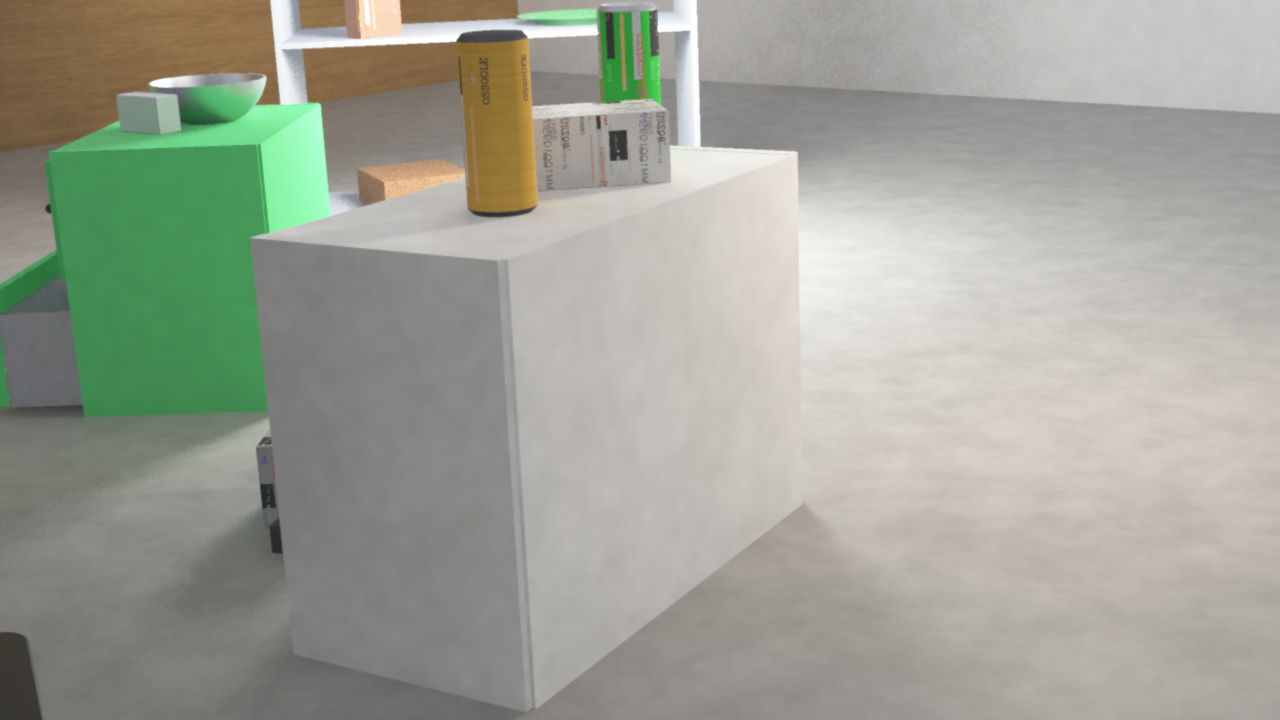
1. Compute the depth of the spot at <503, 282> in camera coordinates. Roughly is fine. Answer in a sentence.
The scene depth at the spot at <503, 282> is 1.1 meters.
2. Which is nearer to us in this shot, the block at <148, 113> or the spot at <20, 262>? Answer in a sentence.
The block at <148, 113> and the spot at <20, 262> differ in depth, and the closer of them is the block at <148, 113>.
3. Measure the straight-line distance from the block at <148, 113> to the box at <601, 144>. Roughly is fine. Answer in a sentence.
From the block at <148, 113> to the box at <601, 144> it is 0.8 meters.
4. If I'm looking through this camera, how far away is the spot at <160, 239>? Roughly is fine. Answer in a sentence.
From the lens, the spot at <160, 239> is about 1.9 meters away.
5. How far does the camera sit from the can at <497, 122>? Roughly is fine. Answer in a sentence.
Looking through the camera, the can at <497, 122> is about 1.2 meters away.
6. So how far away from us is the bowl at <214, 97> in this picture? Roughly is fine. Answer in a sentence.
Measured from the camera, the bowl at <214, 97> is 2.0 meters away.
